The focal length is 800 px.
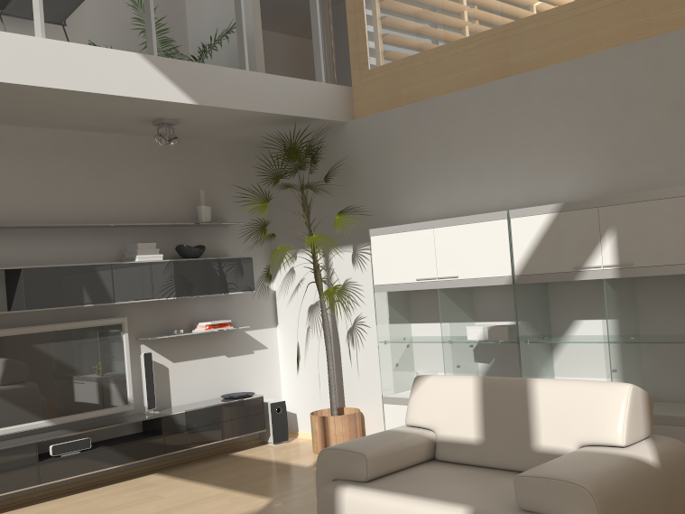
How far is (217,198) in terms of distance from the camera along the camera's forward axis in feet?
23.1

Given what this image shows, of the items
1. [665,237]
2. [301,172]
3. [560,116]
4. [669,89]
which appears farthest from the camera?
[301,172]

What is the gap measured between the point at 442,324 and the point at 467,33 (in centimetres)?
215

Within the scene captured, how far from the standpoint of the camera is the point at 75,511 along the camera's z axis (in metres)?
5.23

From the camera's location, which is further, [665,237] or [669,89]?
[669,89]

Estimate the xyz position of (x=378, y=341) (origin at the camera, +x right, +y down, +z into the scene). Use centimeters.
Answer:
(27, 63, 599)

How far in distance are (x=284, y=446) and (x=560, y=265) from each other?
10.2 feet

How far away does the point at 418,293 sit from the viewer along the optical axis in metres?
6.22

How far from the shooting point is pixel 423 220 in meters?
6.16

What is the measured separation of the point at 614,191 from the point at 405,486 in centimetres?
248

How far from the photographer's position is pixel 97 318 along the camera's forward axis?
20.1 feet

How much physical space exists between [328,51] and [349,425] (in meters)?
3.16

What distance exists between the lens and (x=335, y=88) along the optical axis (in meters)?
6.62

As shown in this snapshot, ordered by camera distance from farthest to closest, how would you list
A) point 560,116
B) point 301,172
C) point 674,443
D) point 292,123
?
point 301,172, point 292,123, point 560,116, point 674,443

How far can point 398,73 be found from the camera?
6.41m

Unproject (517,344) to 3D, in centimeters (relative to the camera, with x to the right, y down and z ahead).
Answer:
(112, 56, 515)

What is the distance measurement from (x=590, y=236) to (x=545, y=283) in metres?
0.71

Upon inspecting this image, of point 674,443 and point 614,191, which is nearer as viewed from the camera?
point 674,443

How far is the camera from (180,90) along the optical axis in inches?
217

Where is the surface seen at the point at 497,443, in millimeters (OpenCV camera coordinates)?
(748, 901, 3861)

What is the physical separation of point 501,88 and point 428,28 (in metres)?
0.92

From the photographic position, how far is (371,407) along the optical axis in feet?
21.7
